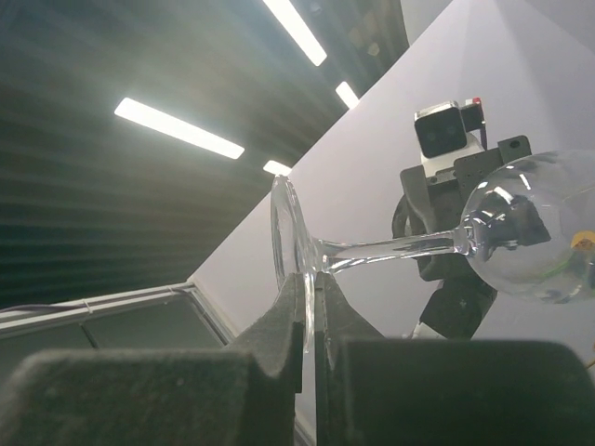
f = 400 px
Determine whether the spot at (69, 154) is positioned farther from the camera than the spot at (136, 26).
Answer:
Yes
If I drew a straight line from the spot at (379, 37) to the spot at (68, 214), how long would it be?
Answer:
Roughly 2.47 meters.
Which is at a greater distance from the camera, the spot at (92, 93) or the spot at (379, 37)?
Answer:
The spot at (379, 37).
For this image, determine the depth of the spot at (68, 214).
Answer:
The depth is 2.43 meters.
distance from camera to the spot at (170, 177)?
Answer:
Roughly 2.78 meters from the viewpoint.
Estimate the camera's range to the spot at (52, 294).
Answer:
It's about 2.89 meters away.
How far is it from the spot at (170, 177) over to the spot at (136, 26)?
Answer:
Somewhere around 1.13 meters.
